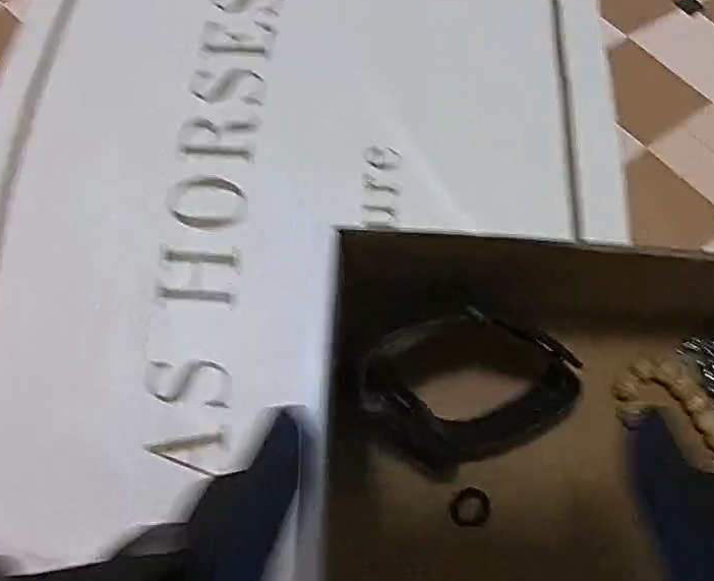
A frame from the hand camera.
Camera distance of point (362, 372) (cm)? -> About 17.0 centimetres.
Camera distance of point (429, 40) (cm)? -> About 24.5 centimetres.
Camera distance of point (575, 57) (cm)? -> About 24.6 centimetres.
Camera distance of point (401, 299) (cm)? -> About 18.9 centimetres.
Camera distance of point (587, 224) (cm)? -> About 22.6 centimetres.
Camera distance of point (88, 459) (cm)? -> About 19.8 centimetres.
